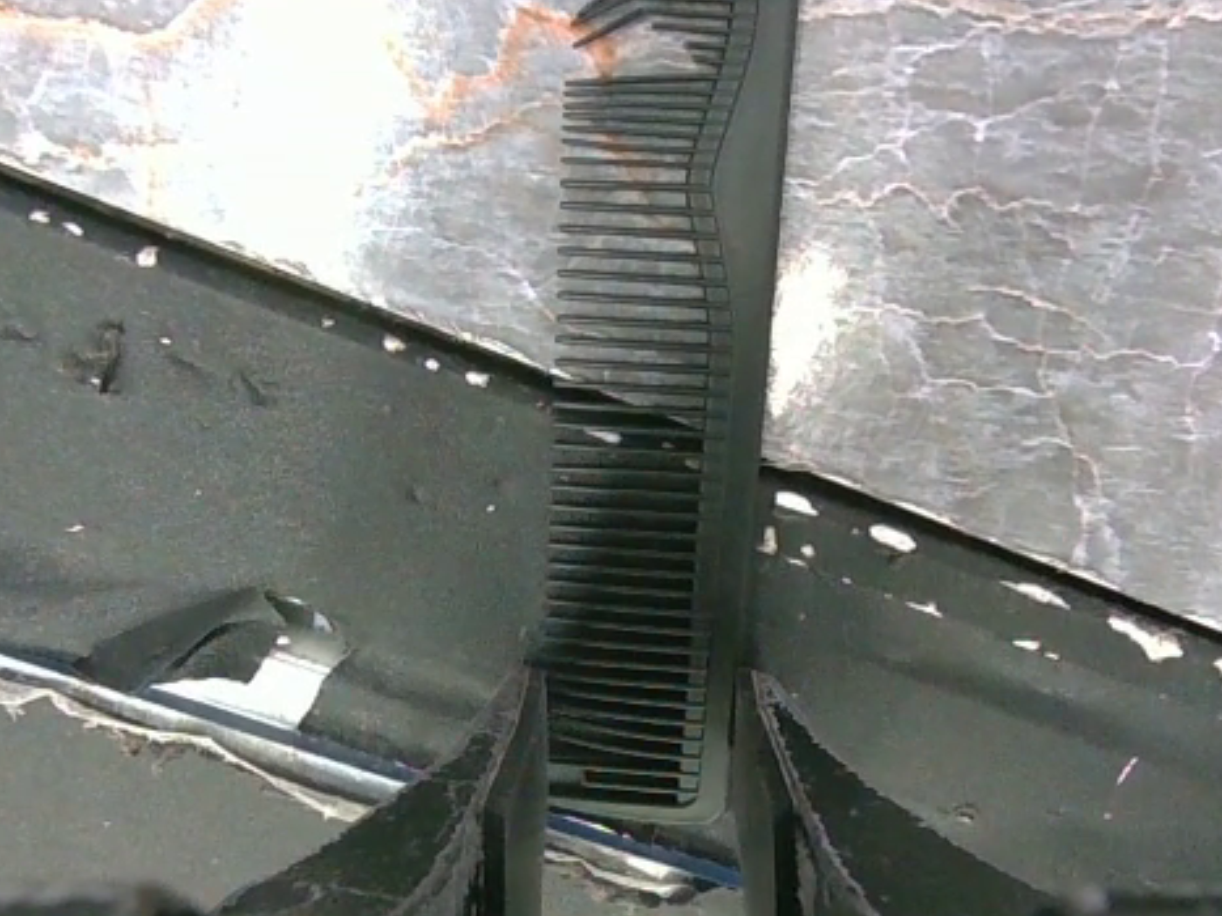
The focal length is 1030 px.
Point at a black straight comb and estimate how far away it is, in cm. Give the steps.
Pixel: (673, 160)
Opposite edges: (559, 366), (766, 374)
Size in the image = sqrt((766 - 559)^2 + (374 - 366)^2) = 207 px
Actual size ≈ 2.8 cm
Distance from the camera = focal length * actual size / size in the image = 1030 * 2.8 / 207 = 13.9 cm
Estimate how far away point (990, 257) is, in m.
0.135
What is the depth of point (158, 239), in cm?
13.0
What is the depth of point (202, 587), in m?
0.143
